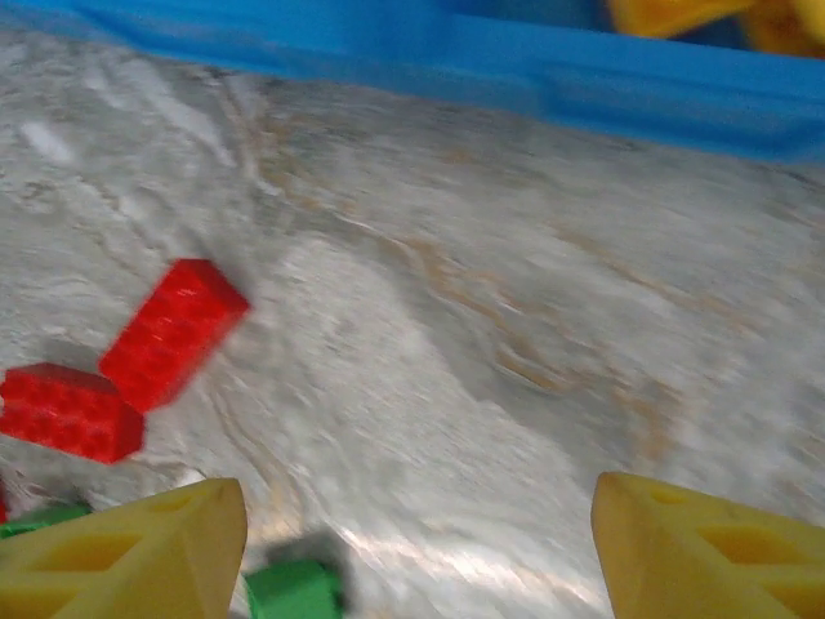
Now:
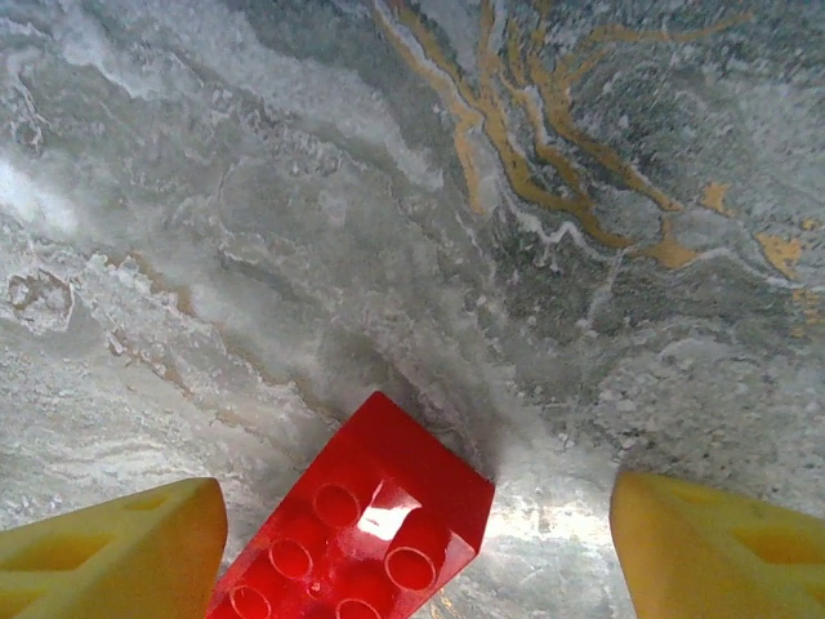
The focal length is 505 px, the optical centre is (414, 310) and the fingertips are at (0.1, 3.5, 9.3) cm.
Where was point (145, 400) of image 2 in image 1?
[83, 254]
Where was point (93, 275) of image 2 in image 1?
[73, 185]
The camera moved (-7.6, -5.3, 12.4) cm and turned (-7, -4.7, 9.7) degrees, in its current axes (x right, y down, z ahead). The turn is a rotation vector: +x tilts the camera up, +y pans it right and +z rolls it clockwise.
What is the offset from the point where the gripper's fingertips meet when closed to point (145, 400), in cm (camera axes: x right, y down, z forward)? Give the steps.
Same point in image 1: (83, 254)
Lens distortion: small
Corrected for the turn = (83, 254) rotated by (7, 4.7, -9.7) degrees = (126, 247)
Shift in y = 247 - 400 = -153 px
Pixels from centre = 247 - 310 = -63 px
Depth = (focal length * move down - pixels from centre * move ahead) / shift = (505 * (-5.3) - (-63) * 12.4) / (-153) = (-2676.5 - (-781.2)) / (-153) = -1895.3 / (-153) = 12.4 cm
Right of the camera = (x - centre x) * depth / focal length = (145 - 414) * 12.4 / 505 = -6.6 cm
Down from the camera = (y - centre y) * depth / focal length = (400 - 310) * 12.4 / 505 = 2.2 cm
Offset = (right, down, depth) - fingertips = (-6.6, 2.2, 12.4) - (0.1, 3.5, 9.3) = (-6.7, -1.3, 3.1) cm
Between the fingers? no
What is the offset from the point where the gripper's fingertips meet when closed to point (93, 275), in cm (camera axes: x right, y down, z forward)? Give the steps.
Same point in image 1: (73, 185)
Lens distortion: small
Corrected for the turn = (73, 185) rotated by (7, 4.7, -9.7) degrees = (100, 182)
Shift in y = 182 - 275 = -93 px
Pixels from centre = 182 - 310 = -128 px
Depth = (focal length * move down - pixels from centre * move ahead) / shift = (505 * (-5.3) - (-128) * 12.4) / (-93) = (-2676.5 - (-1587.2)) / (-93) = -1089.3 / (-93) = 11.7 cm
Right of the camera = (x - centre x) * depth / focal length = (93 - 414) * 11.7 / 505 = -7.4 cm
Down from the camera = (y - centre y) * depth / focal length = (275 - 310) * 11.7 / 505 = -0.8 cm
Offset = (right, down, depth) - fingertips = (-7.4, -0.8, 11.7) - (0.1, 3.5, 9.3) = (-7.5, -4.3, 2.4) cm
Between the fingers? no
